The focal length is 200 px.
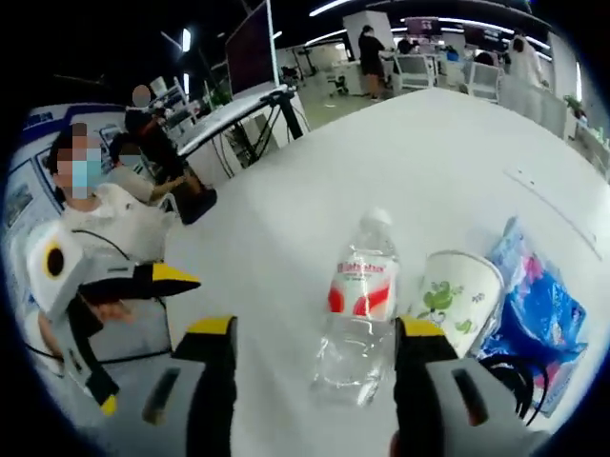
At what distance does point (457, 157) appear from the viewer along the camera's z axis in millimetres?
271

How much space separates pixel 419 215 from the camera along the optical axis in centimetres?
22.1

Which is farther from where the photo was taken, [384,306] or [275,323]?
[275,323]

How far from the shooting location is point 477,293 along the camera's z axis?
0.091m

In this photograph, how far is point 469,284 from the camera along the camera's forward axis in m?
0.097

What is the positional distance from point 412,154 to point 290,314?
321 mm

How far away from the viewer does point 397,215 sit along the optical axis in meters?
0.232

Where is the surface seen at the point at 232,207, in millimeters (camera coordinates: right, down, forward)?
(-153, -46, 354)

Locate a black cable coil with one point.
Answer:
[510, 376]

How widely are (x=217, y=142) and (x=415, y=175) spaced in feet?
5.215

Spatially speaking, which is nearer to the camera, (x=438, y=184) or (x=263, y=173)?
(x=438, y=184)

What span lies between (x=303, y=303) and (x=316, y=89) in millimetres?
5211

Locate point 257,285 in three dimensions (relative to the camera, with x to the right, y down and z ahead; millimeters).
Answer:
(-66, 63, 224)

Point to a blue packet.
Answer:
[534, 306]

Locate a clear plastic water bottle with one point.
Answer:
[357, 306]

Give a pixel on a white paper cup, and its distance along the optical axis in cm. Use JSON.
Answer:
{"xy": [456, 295], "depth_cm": 10.0}

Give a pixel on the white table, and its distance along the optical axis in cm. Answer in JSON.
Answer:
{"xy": [419, 162], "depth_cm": 28.8}

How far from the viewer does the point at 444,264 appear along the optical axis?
0.397 feet

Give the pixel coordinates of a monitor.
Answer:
(253, 57)

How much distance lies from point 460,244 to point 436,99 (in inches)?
25.67

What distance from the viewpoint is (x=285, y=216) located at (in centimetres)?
28.9

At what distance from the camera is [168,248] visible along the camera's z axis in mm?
344

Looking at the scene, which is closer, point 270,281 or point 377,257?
point 377,257
